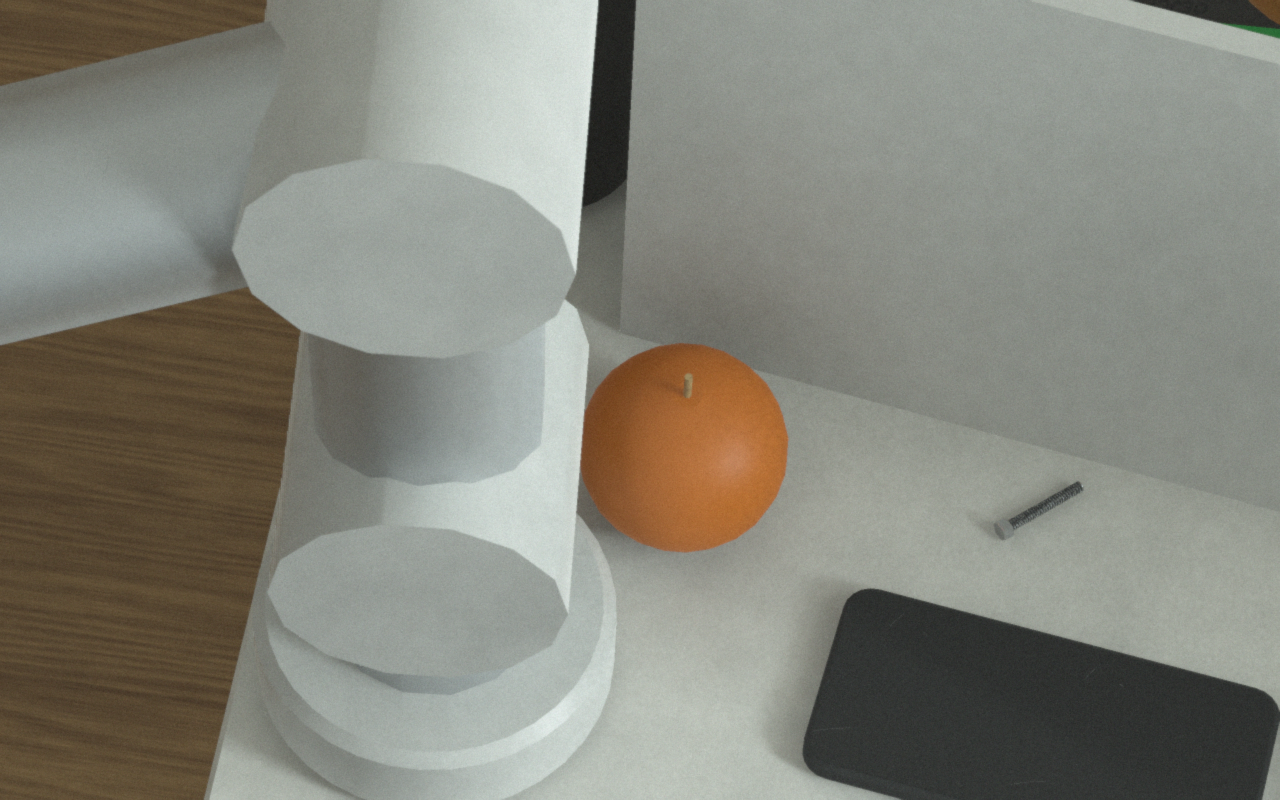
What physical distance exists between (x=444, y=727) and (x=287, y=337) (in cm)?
109.3

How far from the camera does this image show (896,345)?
1.276 meters

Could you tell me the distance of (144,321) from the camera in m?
2.273

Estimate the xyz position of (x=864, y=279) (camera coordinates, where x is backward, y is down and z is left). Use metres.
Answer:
(-1.252, -0.038, -0.071)

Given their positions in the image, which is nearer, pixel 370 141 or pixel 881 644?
pixel 370 141

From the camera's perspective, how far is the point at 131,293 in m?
1.005

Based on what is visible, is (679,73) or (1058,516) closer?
(679,73)

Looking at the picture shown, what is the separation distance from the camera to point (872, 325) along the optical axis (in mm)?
1271

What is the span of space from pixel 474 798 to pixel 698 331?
18.5 centimetres

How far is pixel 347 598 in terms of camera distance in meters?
1.128

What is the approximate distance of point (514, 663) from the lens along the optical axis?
1154 mm

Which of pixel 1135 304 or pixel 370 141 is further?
pixel 1135 304

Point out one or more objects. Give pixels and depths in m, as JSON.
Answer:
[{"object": "phone", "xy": [1023, 714], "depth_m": 1.235}]

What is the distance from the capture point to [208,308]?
2.279 meters

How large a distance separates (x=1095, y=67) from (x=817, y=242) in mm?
140

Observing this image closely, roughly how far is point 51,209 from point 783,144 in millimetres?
291

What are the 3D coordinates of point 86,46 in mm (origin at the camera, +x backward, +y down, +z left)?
(-2381, -212, 332)

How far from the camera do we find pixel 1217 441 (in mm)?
1267
